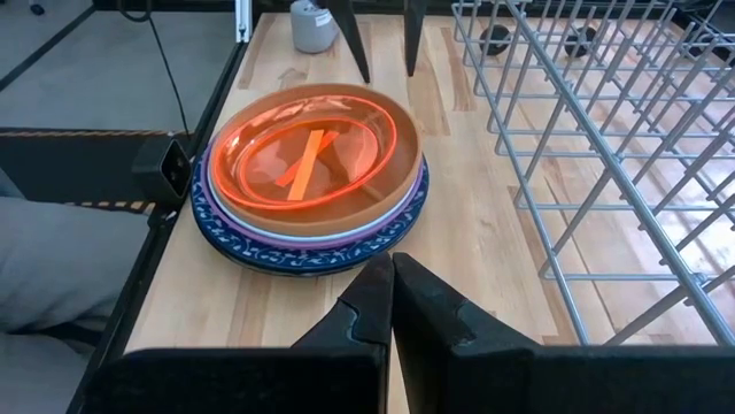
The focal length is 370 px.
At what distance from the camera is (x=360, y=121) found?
1.173 feet

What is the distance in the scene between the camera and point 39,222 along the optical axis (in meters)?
0.43

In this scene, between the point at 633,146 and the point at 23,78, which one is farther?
the point at 23,78

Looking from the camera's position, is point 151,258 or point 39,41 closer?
point 151,258

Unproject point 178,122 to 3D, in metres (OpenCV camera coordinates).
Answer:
(-0.894, -0.392, 1.779)

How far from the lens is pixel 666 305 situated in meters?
0.14

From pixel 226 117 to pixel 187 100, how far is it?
1.67 metres

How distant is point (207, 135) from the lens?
42.6cm

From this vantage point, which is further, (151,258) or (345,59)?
(345,59)

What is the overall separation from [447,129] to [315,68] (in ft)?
0.70

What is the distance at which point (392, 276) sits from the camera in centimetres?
8.9

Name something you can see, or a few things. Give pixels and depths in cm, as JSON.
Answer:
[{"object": "translucent orange dish", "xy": [306, 155], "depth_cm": 33.6}]

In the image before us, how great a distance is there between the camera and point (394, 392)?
251mm

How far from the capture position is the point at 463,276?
312 mm

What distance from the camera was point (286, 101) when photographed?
14.85 inches

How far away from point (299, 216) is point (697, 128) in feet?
1.64

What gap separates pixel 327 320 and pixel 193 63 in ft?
7.97

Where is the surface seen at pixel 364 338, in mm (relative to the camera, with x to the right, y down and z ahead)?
(0, 22, 61)
